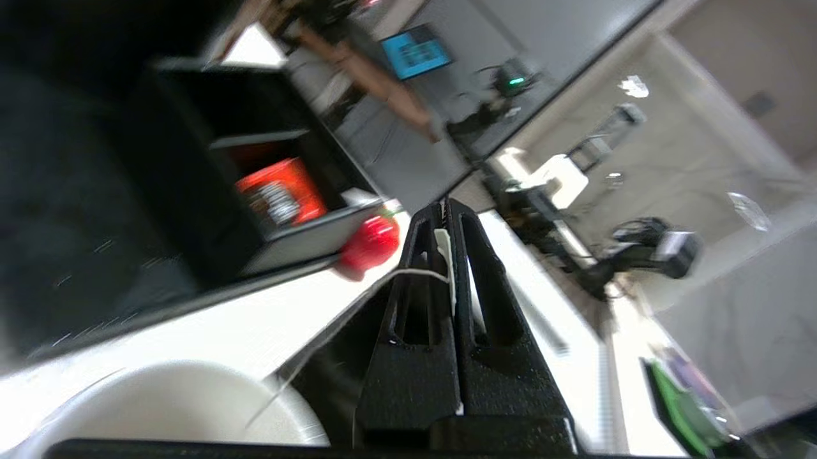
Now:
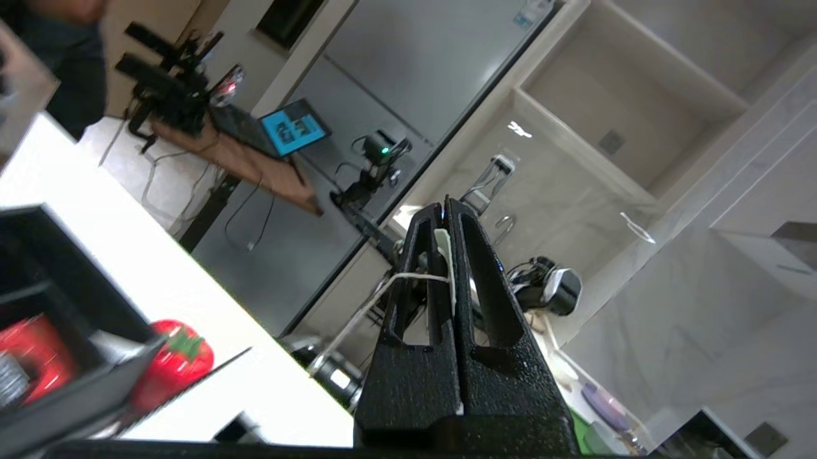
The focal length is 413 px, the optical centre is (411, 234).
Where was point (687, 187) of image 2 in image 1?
out of view
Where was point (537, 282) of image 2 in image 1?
[647, 242]
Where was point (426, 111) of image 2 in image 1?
[553, 48]
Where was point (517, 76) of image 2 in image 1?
[661, 18]
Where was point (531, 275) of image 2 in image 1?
[642, 234]
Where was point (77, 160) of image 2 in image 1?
[264, 48]
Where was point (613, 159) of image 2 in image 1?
[758, 123]
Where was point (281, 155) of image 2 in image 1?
[401, 79]
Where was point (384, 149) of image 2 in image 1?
[514, 80]
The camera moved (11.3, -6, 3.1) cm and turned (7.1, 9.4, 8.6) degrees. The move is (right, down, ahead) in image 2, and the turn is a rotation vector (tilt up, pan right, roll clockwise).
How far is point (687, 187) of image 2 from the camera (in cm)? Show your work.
Match in image 1: out of view, so can't triangulate
Estimated depth ~ 158.4 cm
